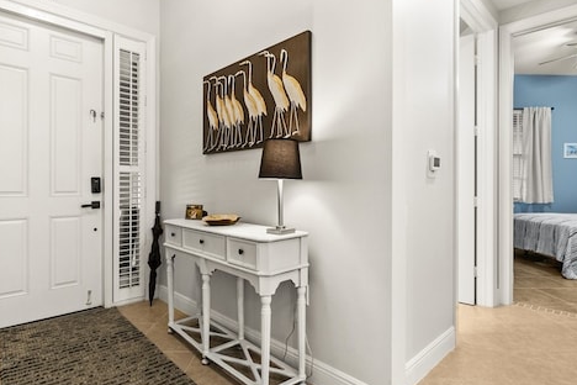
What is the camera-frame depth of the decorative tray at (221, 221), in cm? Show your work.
Edge pixels: (202, 220), (239, 220)
Actual span across the view ≈ 21.7 cm
Span in pixels = 239 − 202 = 37 px
Focal length ≈ 370 px
Depth = focal length × actual span / span in pixels = 370 × 21.7 / 37 = 217.0 cm
